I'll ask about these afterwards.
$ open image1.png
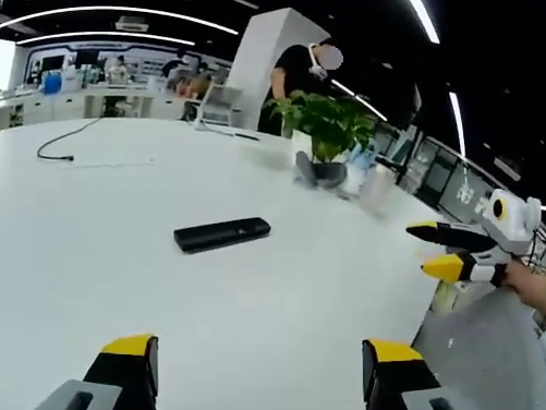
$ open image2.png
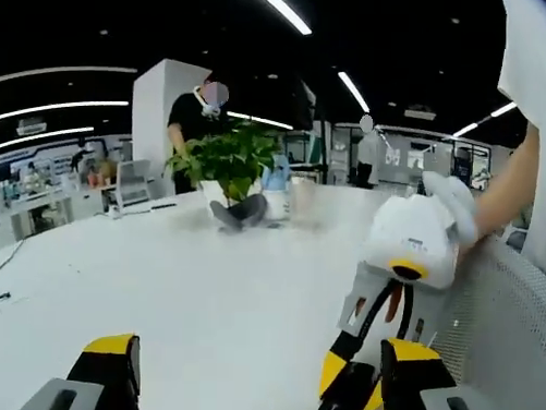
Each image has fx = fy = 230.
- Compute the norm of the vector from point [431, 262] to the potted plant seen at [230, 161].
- around 62.7 cm
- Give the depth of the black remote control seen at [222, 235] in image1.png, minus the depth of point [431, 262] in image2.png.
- 19.1 cm
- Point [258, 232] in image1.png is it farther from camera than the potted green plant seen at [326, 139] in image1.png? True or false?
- false
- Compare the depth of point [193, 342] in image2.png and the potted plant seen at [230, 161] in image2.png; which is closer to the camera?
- point [193, 342] in image2.png
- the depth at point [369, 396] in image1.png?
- around 6.1 cm
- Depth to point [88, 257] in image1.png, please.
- around 19.6 cm
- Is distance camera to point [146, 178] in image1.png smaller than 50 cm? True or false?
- true
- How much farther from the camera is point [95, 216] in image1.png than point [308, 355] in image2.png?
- 3.7 cm
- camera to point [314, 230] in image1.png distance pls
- around 43.5 cm
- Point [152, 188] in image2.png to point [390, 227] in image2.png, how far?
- around 281.2 cm
